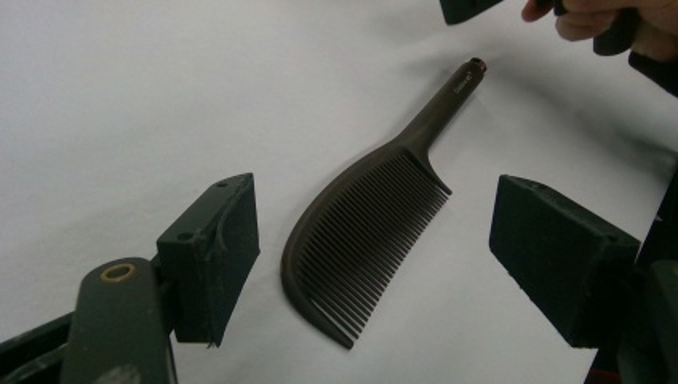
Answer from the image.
1. What's the range from the camera to pixel column 350, row 348 (mm)?
142 millimetres.
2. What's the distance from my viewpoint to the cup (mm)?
Not in the image.
3. Pixel column 589, row 308 is it farther from camera than the comb? Yes or no?
No.
